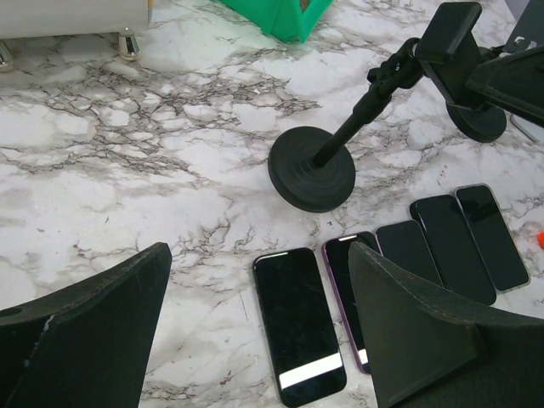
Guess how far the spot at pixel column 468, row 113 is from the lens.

21 in

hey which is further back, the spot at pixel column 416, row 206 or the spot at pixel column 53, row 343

the spot at pixel column 416, row 206

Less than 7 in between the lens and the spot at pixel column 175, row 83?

no

